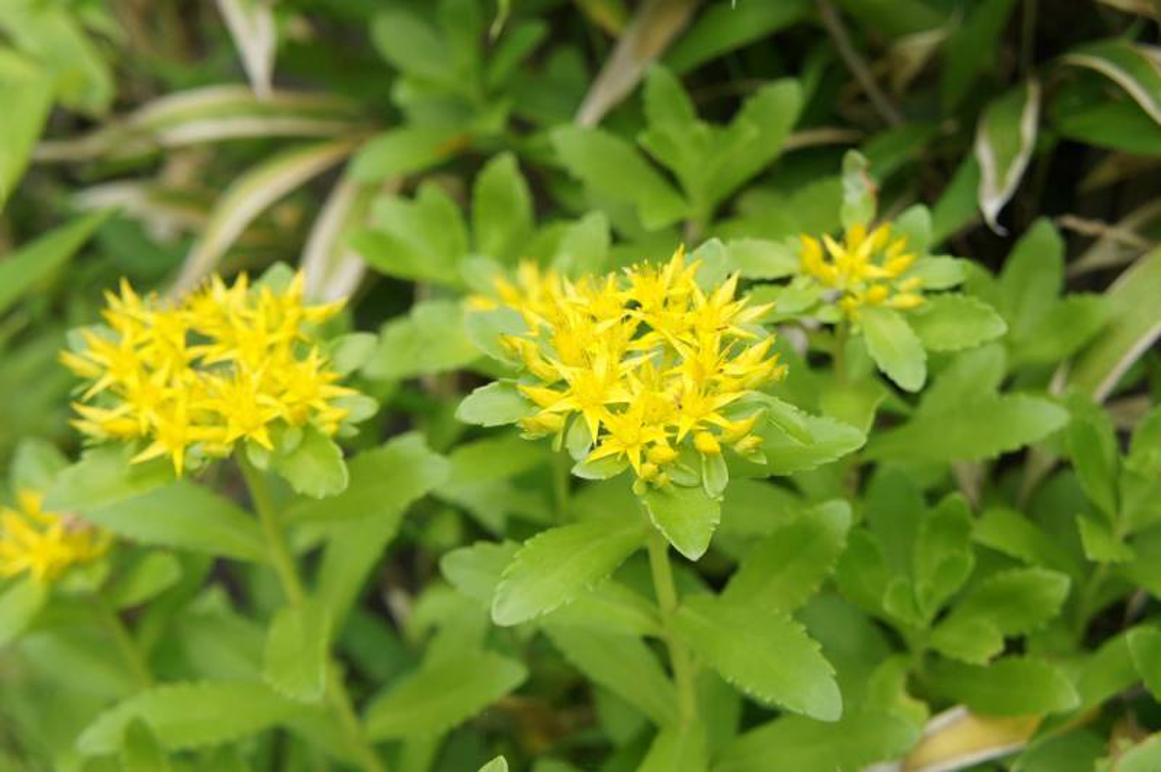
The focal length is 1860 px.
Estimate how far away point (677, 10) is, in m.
0.438
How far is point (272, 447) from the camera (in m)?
0.313
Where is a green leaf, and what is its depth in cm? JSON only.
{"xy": [190, 716], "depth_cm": 35.1}
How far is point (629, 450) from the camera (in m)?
0.285
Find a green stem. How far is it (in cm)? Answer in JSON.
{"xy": [668, 626], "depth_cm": 32.1}
